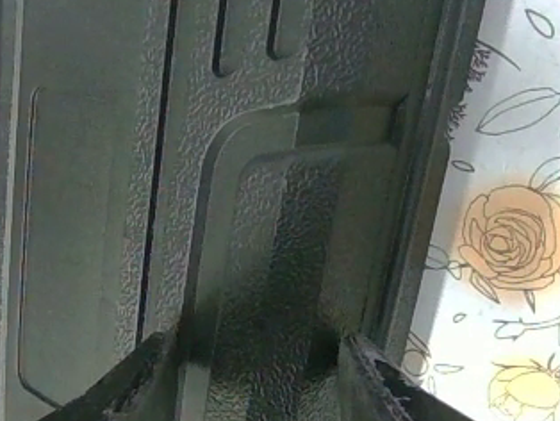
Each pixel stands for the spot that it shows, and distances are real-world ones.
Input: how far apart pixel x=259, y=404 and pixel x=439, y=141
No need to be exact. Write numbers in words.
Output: Seven centimetres
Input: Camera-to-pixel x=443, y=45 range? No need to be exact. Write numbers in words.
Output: Fourteen centimetres
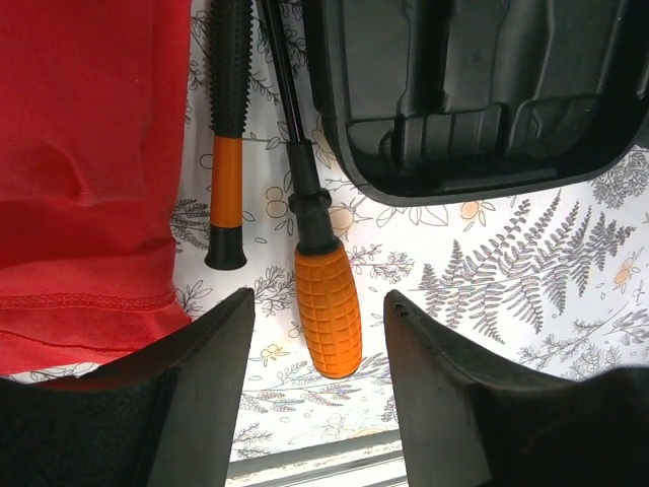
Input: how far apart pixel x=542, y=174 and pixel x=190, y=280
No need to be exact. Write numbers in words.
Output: Fifteen centimetres
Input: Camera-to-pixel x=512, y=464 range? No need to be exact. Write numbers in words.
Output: Six centimetres
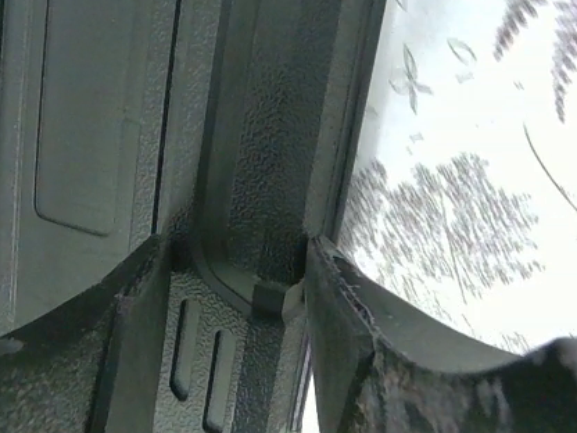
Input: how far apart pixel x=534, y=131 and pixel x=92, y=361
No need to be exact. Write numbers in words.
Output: Fifteen centimetres
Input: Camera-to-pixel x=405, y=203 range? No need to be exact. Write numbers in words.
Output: Nineteen centimetres
